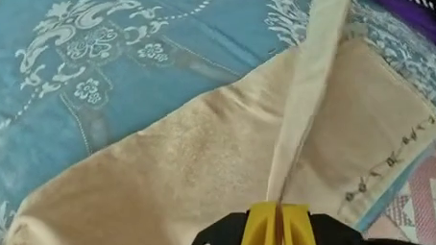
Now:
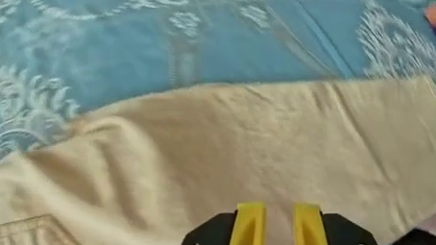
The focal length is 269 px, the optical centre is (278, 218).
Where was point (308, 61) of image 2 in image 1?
[217, 75]
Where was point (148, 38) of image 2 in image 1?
[57, 122]
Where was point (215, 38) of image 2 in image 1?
[117, 94]
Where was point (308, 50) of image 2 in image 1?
[214, 63]
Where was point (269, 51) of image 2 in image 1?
[172, 83]
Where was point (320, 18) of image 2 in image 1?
[220, 25]
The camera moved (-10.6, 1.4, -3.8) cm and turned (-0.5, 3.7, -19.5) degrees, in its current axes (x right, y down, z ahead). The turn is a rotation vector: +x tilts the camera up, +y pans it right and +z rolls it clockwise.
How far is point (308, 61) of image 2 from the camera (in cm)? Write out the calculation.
Same point in image 1: (217, 75)
Lens distortion: too large to triangulate
Estimated depth ≈ 47.4 cm
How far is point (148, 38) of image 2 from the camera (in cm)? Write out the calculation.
Same point in image 1: (57, 122)
Lens distortion: too large to triangulate
Estimated depth ≈ 37.1 cm
